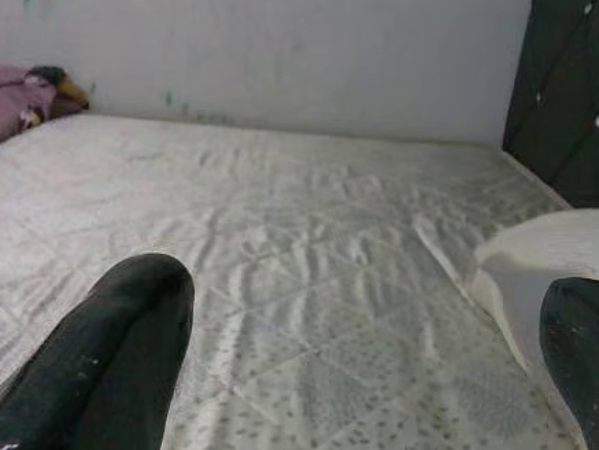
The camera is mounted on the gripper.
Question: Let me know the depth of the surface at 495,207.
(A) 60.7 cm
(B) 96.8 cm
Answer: B

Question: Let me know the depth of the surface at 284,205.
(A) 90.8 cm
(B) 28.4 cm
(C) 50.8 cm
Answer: A

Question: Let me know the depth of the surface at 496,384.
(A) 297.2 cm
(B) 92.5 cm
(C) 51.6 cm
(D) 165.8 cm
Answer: C

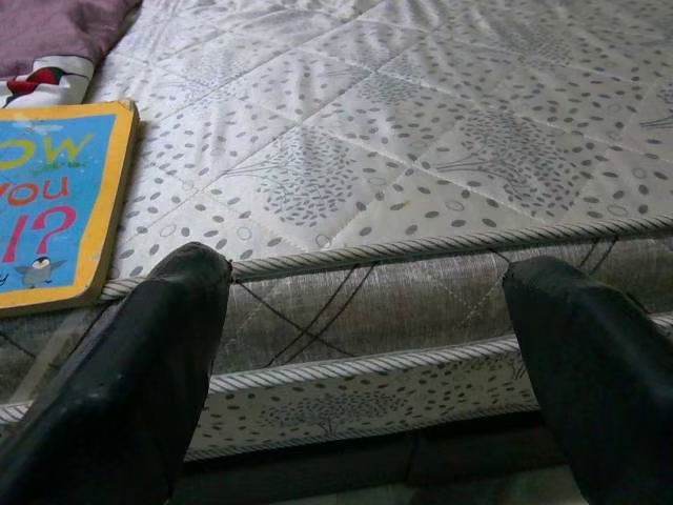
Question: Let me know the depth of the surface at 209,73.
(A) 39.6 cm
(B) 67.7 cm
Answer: A

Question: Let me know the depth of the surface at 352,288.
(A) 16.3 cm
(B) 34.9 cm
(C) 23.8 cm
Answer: C

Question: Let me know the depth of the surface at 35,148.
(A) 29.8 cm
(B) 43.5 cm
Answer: A

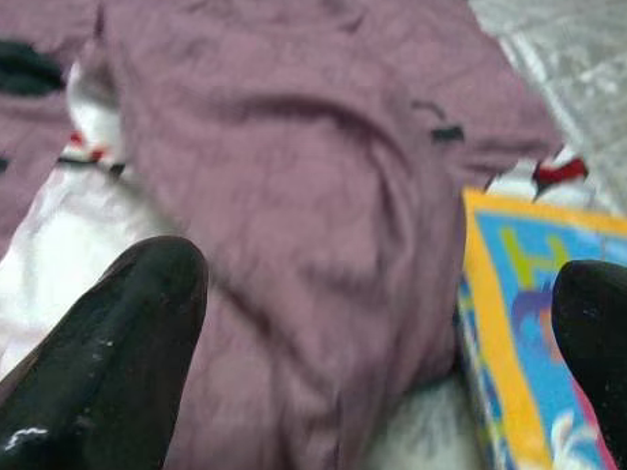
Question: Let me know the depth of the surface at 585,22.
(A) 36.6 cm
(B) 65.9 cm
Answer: B

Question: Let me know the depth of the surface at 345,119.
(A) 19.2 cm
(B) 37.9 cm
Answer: A

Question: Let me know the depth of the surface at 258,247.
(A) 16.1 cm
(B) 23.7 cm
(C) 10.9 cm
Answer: A

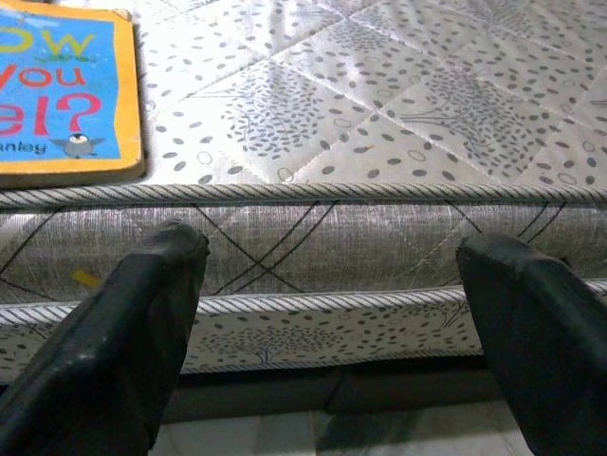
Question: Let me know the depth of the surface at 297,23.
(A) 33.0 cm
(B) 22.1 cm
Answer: A

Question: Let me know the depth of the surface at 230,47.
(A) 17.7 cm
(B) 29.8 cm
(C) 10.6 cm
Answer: B

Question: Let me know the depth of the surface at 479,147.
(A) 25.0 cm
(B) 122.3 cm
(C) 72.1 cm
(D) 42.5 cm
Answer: A

